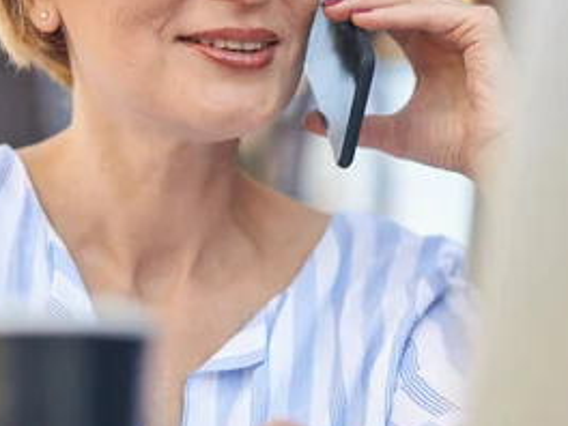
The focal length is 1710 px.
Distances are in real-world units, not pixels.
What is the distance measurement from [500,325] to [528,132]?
0.06 metres

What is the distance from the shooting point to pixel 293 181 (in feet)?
16.5

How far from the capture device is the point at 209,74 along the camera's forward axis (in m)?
1.49

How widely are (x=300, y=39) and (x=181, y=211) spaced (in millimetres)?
201

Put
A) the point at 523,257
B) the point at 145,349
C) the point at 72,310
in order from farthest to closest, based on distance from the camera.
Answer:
the point at 72,310
the point at 145,349
the point at 523,257

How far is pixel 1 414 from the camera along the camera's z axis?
0.56 metres

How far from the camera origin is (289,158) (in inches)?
199

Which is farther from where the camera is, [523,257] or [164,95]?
[164,95]

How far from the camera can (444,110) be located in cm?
164

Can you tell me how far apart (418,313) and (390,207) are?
3733mm

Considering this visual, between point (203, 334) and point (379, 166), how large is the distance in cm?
385

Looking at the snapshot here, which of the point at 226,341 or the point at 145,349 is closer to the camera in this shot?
the point at 145,349

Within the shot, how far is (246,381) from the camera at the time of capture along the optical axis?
1.54 m

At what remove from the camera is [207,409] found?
4.96ft

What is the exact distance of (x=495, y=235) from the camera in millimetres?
489

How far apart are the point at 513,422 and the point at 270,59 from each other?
1049 millimetres

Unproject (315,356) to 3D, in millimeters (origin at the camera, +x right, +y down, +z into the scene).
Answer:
(29, 132, 1572)

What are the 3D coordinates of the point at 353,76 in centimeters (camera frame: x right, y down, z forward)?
(6, -12, 155)

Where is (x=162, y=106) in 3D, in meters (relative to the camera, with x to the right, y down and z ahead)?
(-0.11, -0.09, 1.51)

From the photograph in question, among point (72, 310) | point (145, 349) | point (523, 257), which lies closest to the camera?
point (523, 257)

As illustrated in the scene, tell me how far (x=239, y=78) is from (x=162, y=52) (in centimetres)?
7

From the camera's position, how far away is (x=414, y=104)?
165cm

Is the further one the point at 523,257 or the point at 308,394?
the point at 308,394
